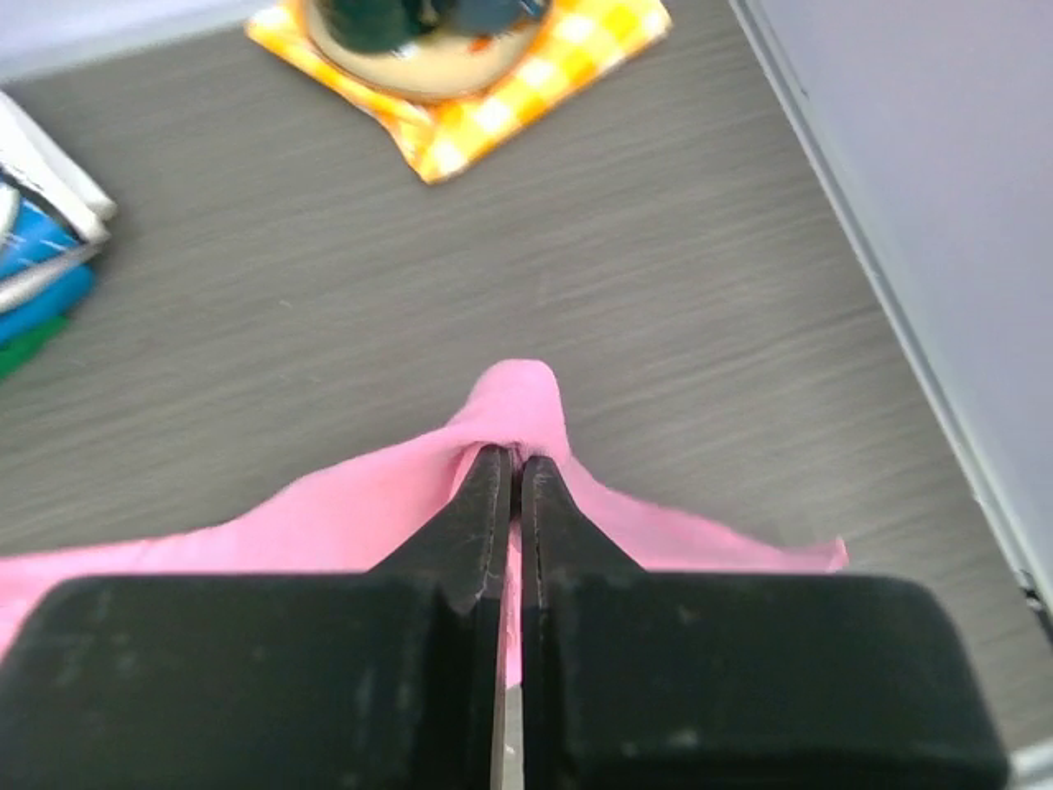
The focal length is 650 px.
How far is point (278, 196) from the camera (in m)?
0.495
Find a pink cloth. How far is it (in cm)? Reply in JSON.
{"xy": [352, 535], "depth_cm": 42.4}
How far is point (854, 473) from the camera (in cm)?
44.2
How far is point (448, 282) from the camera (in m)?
0.477
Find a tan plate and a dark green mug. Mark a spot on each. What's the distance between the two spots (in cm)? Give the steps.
Tan plate: at (445, 65), depth ≈ 49.4 cm
Dark green mug: at (364, 25), depth ≈ 47.4 cm
Offset in the image plane ≈ 6.1 cm
Depth offset = 49.4 - 47.4 = 2.0 cm
Straight-line distance = sqrt(offset in the image plane^2 + depth offset^2) = sqrt(6.1^2 + 2.0^2) = 6.4 cm
